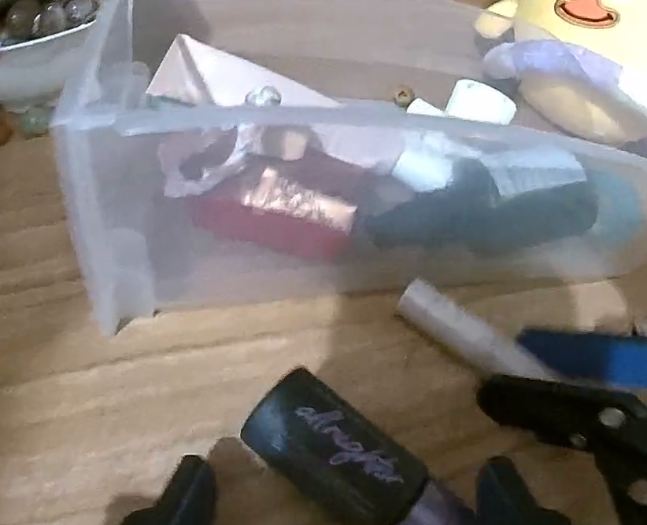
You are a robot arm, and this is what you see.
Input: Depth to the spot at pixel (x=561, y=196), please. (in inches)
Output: 6.2 inches
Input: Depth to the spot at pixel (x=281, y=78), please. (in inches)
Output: 8.3 inches
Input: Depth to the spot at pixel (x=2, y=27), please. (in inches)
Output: 7.0 inches
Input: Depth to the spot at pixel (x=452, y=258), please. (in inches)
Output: 6.8 inches
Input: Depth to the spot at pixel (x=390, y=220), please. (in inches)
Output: 5.8 inches
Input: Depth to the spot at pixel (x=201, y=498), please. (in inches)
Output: 3.8 inches
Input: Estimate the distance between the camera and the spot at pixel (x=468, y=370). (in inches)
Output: 6.3 inches
